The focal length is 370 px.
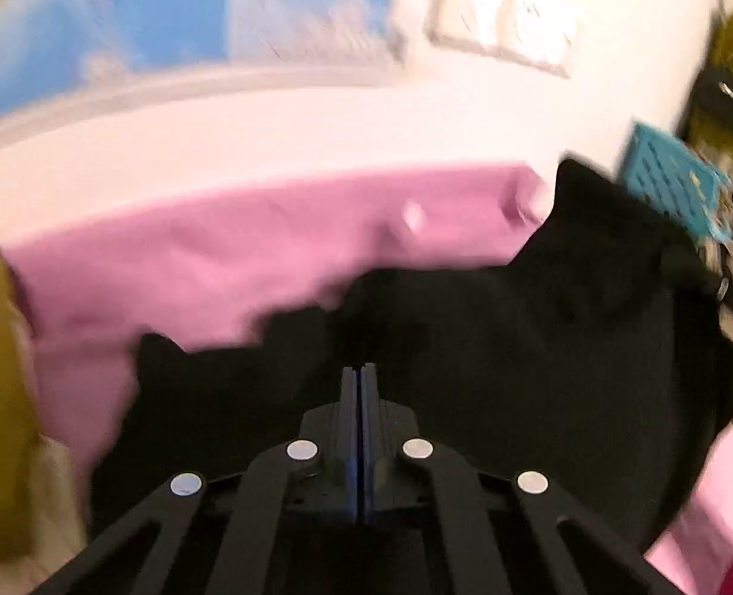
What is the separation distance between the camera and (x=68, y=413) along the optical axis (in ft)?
0.56

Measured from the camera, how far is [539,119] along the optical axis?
1.394 feet

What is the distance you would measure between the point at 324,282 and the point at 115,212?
201mm

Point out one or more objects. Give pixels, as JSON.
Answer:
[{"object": "turquoise perforated basket", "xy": [673, 185]}]

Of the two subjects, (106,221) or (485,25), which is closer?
(106,221)

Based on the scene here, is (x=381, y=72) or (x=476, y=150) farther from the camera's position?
(x=476, y=150)

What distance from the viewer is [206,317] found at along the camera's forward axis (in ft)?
0.95

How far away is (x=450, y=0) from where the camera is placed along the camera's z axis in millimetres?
258

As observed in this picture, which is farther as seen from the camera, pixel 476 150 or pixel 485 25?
pixel 476 150

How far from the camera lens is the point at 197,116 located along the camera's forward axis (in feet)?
0.78

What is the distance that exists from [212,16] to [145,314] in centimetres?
24.8

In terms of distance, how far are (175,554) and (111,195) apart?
29.1cm

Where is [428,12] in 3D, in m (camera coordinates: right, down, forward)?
(0.061, -0.257, 0.260)

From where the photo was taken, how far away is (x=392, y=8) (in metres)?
0.24

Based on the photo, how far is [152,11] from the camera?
6.36 inches

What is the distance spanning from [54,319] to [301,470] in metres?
0.31

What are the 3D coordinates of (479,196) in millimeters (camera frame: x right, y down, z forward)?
(145, -127, 445)

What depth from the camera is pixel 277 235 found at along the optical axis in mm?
326
